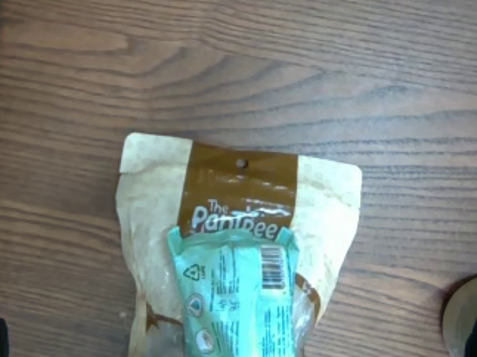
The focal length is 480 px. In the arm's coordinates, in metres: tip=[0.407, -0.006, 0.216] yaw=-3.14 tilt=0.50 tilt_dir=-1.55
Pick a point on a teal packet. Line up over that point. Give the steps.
Teal packet: at (237, 266)
Going straight down, the gripper lands at: (230, 238)
Gap right in the image ≈ 0.003 m
Gap up in the image ≈ -0.015 m
Image right, in the arm's axes = (cos(yaw), sin(yaw)) = (cos(-3.14), sin(-3.14)) = (-1.000, -0.002)
Image up, in the arm's axes = (-sin(yaw), cos(yaw)) = (0.002, -1.000)
Move = gap right · image right + gap up · image up = 0.003 · (-1.000, -0.002) + (-0.015) · (0.002, -1.000) = (-0.003, 0.015) m
Goal = tip + move = (0.407, -0.006) + (-0.003, 0.015) = (0.404, 0.009) m
Distance to move = √((-0.003)² + 0.015²) = 0.015 m
Lined up before the move (within 0.02 m)? 0.015 < 0.02, so yes
